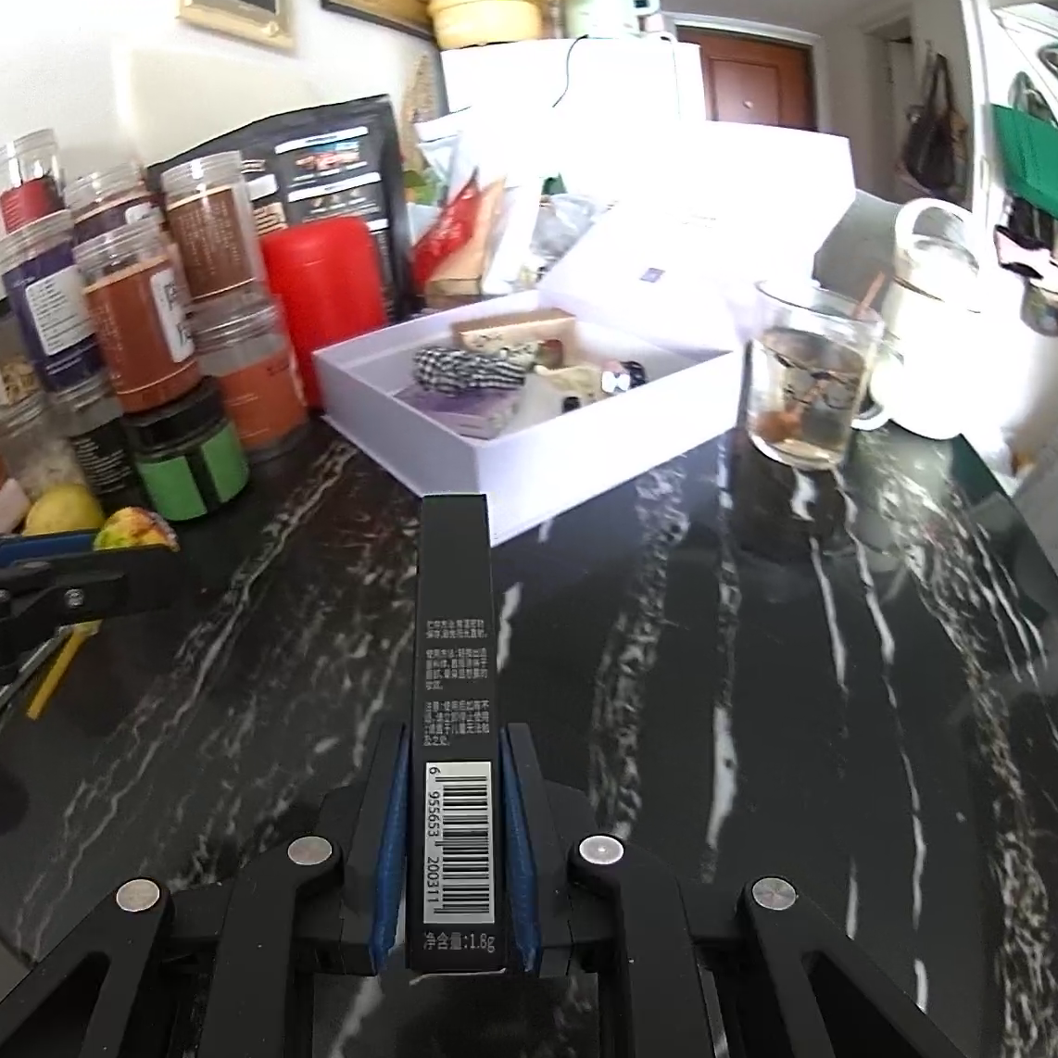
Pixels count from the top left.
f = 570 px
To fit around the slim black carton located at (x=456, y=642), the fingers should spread 1.7 cm.
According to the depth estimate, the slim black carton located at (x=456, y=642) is 12.5 cm from the camera.
